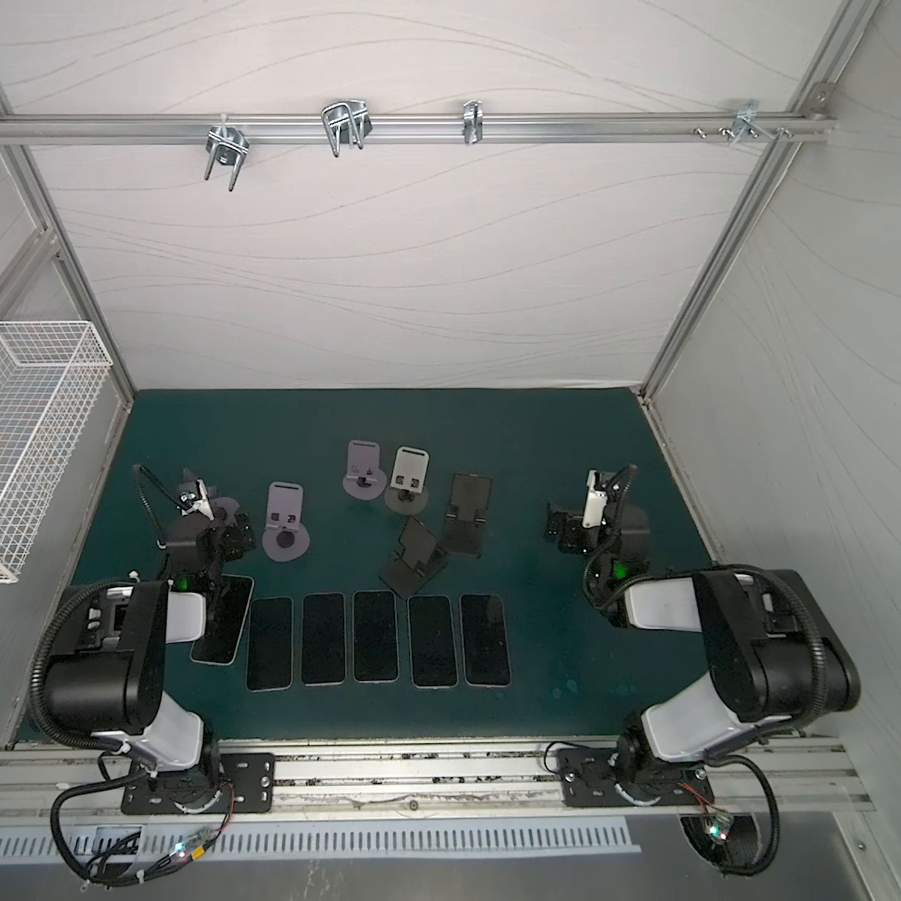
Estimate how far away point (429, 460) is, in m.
1.004
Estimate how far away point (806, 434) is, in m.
0.839
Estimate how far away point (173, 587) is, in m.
0.749
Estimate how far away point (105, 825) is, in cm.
73.1
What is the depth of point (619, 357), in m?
1.211
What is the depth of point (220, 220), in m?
0.962
